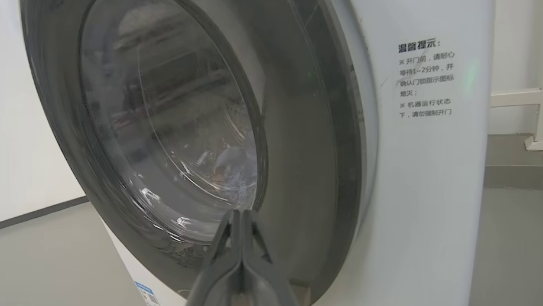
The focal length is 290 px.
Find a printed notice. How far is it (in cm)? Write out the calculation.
Location: (425, 77)
Edges: (423, 39), (427, 119)
Size in the image = √((427 − 423)² + (119 − 39)²) = 80 px
True size ≈ 4.4 cm
Depth = focal length × true size ÷ size in the image = 290 × 4.4 ÷ 80 = 15.9 cm
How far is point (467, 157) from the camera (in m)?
0.162
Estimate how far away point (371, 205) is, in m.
0.213
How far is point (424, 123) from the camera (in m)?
0.168
